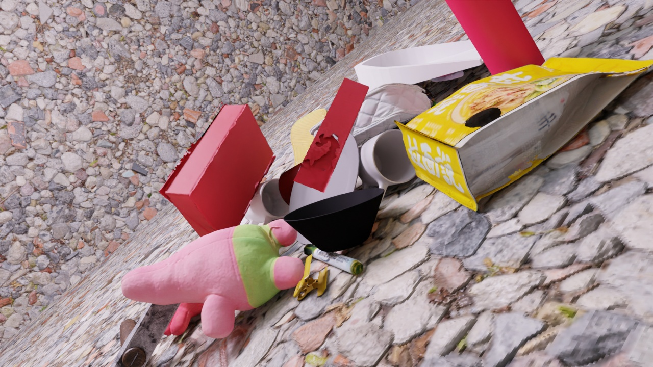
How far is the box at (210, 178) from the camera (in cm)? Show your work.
Edges: (259, 127), (184, 219)
Actual size parallel to the image plane: about 22.2 cm
Size in pixels = sqrt((259 - 184)^2 + (219 - 127)^2) = 119 px
Focal length: about 470 px
Distance = focal length * actual size / size in pixels = 470 * 22.2 / 119 = 87.7 cm
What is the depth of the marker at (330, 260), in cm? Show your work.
Edges: (304, 247), (363, 270)
Actual size parallel to the image plane: about 7.5 cm
Size in pixels = sqrt((363 - 304)^2 + (270 - 247)^2) = 63 px
Distance = focal length * actual size / size in pixels = 470 * 7.5 / 63 = 56.0 cm
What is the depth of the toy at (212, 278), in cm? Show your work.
Edges: (132, 299), (288, 224)
Actual size parallel to the image plane: about 22.5 cm
Size in pixels = sqrt((288 - 132)^2 + (299 - 224)^2) = 173 px
Distance = focal length * actual size / size in pixels = 470 * 22.5 / 173 = 61.1 cm
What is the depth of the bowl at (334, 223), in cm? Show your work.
Edges: (283, 220), (383, 191)
Actual size parallel to the image plane: about 12.4 cm
Size in pixels = sqrt((383 - 283)^2 + (220 - 191)^2) = 104 px
Distance = focal length * actual size / size in pixels = 470 * 12.4 / 104 = 56.0 cm
